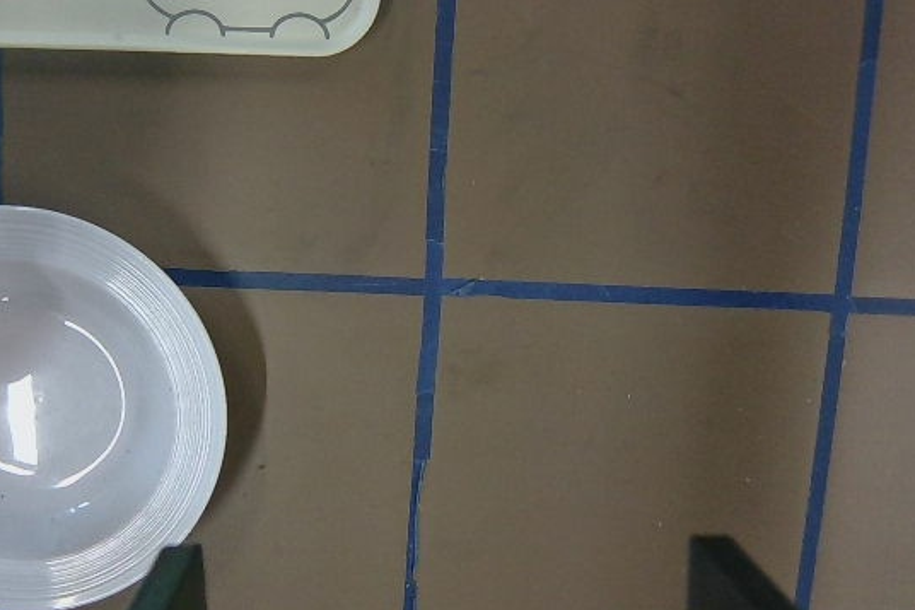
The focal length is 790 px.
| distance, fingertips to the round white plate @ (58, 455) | 35.9 cm |
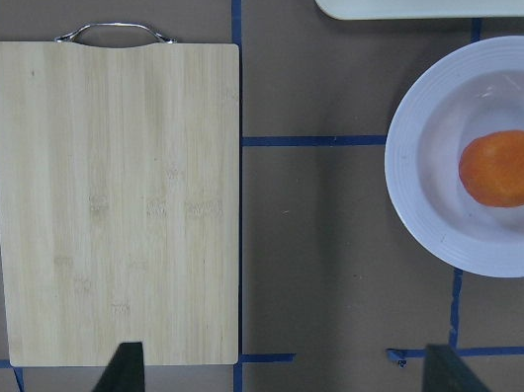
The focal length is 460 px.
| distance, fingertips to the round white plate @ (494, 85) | 40.6 cm |
